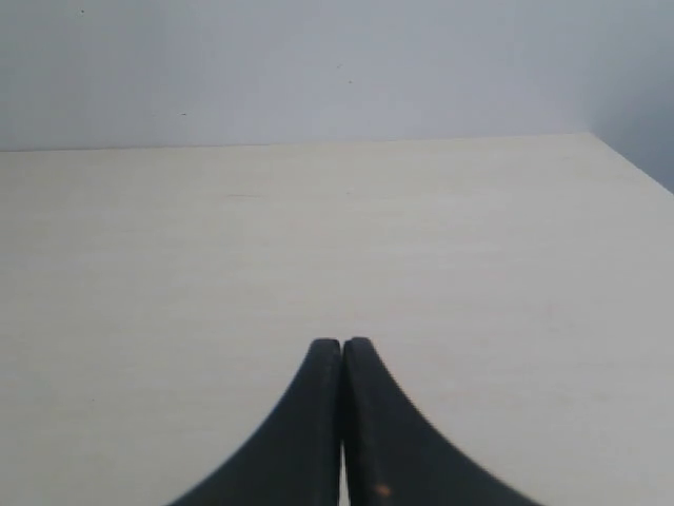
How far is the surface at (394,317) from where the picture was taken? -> about 39.5 cm
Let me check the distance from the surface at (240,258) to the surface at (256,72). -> about 24.9 cm
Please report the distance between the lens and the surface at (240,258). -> about 46.2 cm
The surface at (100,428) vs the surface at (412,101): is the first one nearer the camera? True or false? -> true
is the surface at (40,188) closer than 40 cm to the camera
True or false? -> false
